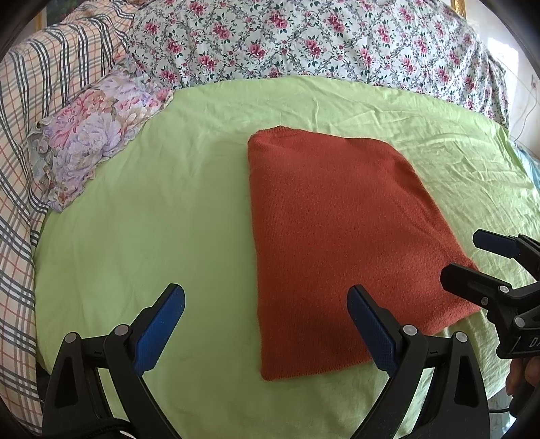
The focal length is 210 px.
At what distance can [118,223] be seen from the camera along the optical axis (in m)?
0.257

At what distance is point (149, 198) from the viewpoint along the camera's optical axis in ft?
0.927

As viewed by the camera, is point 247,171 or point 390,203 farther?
point 247,171

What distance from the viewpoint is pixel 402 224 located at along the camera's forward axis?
0.601 ft

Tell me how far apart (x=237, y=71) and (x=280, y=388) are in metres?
0.635

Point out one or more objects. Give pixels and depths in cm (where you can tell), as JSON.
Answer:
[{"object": "rust-red knitted garment", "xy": [338, 237], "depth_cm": 18.3}, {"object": "checked blanket", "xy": [26, 101]}, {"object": "light green sheet", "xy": [151, 220], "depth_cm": 25.6}, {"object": "floral pillow", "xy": [94, 135]}, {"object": "rose-patterned quilt", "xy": [304, 40]}]

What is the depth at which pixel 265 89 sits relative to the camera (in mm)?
439

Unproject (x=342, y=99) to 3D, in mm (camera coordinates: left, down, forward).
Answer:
(-170, -282, 413)

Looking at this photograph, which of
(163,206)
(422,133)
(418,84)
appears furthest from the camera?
(418,84)

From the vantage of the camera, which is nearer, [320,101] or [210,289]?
[210,289]

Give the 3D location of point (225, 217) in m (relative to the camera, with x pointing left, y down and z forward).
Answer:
(0.055, -0.002, 0.253)

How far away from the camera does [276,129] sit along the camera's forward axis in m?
0.299

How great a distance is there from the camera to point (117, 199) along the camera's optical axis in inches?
11.39

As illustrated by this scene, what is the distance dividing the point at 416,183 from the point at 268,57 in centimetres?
47.5

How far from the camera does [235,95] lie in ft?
1.435

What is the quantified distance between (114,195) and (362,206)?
38.6 cm

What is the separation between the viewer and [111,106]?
0.352 meters

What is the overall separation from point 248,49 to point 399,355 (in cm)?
60.3
